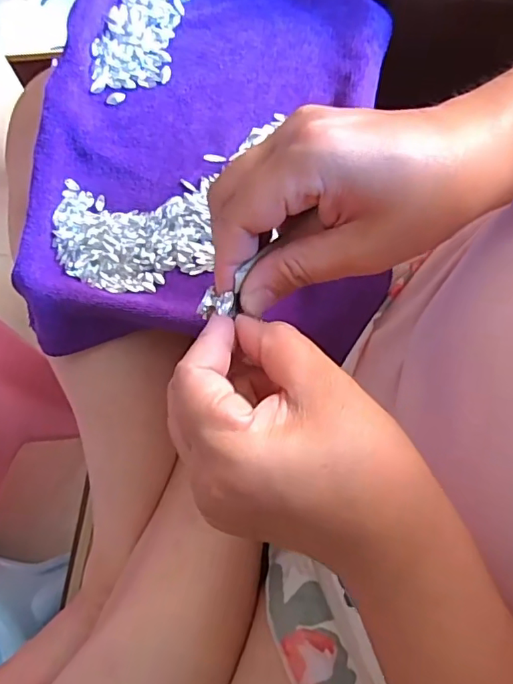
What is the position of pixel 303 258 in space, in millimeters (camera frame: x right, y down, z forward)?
(19, -36, 222)

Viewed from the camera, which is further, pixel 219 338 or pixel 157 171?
pixel 157 171

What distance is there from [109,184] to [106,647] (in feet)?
0.90

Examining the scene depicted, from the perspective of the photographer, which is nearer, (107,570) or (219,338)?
(219,338)

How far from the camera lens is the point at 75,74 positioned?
31.5 centimetres

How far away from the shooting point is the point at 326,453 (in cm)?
18.1

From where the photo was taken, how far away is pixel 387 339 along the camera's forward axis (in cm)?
31.9

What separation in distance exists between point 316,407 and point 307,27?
0.922 ft

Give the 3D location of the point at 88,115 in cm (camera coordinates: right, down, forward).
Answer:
(-10.6, -14.3, 31.9)

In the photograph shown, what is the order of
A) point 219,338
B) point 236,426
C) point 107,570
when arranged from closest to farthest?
point 236,426 → point 219,338 → point 107,570

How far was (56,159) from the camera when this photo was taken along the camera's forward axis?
31.2cm

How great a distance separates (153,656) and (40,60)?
706 millimetres

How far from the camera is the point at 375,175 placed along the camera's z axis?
197 millimetres

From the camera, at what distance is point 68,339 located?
0.34 metres

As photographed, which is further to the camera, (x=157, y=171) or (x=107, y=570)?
(x=107, y=570)

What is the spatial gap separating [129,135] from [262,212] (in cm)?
16.4

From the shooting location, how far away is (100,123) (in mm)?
322

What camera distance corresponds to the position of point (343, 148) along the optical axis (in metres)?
0.20

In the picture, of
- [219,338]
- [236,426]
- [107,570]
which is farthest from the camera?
[107,570]

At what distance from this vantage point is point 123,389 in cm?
37.0

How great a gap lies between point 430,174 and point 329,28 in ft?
0.69

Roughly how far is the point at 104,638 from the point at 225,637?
71 mm

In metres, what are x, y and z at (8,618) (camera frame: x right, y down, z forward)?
(-0.297, 0.325, 0.632)
